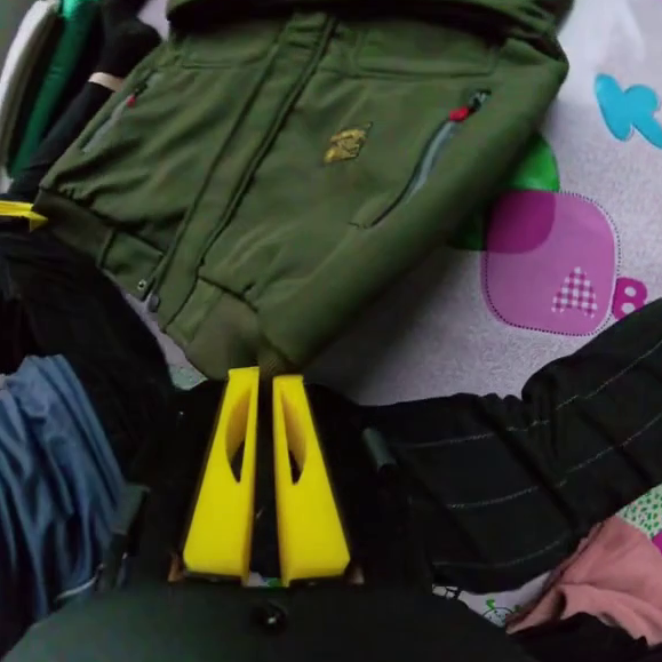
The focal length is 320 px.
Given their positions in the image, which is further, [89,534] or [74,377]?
[74,377]

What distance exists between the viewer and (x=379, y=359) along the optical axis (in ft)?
0.933

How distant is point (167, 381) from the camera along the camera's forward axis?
0.368 metres

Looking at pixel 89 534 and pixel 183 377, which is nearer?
pixel 89 534

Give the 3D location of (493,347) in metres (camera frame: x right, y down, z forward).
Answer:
(0.131, 0.010, 0.245)

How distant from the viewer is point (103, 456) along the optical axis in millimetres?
231

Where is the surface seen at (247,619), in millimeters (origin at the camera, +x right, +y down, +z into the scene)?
(-11, 46, 37)

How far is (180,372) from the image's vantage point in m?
0.389

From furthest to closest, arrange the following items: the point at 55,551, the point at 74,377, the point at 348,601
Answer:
the point at 74,377
the point at 55,551
the point at 348,601

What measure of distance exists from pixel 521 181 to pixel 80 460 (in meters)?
0.442

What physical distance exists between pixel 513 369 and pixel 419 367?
0.260ft

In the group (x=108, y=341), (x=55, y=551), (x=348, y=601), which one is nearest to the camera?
(x=348, y=601)

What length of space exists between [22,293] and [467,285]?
1.720 ft

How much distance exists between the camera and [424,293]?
263 millimetres

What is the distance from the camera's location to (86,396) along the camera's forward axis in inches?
10.07

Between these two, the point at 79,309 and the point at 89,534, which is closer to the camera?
the point at 89,534

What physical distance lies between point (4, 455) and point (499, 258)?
443 mm

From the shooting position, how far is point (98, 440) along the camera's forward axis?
23.5cm

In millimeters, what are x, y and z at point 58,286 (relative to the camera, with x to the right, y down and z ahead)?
(-366, -74, 335)

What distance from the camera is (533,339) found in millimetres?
230

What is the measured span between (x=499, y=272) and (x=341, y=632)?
0.255 metres

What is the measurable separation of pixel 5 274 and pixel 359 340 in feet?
1.709

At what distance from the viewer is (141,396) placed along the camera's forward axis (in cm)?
31.2
